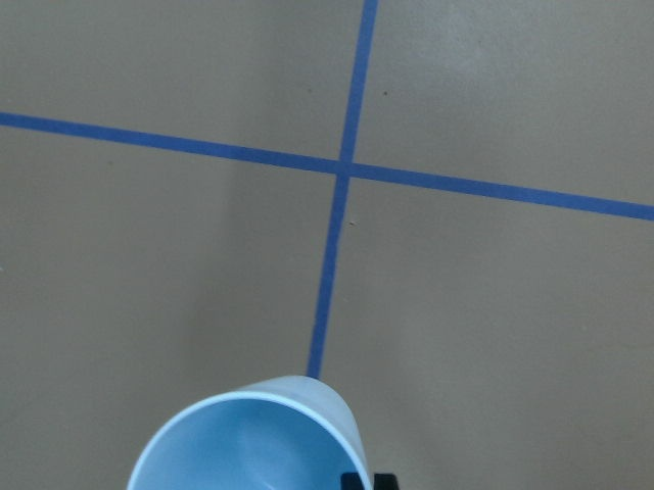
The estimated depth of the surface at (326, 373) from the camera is 35.8 cm.
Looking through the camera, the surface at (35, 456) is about 38.5 cm away.
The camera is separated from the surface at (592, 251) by 33.7 cm.
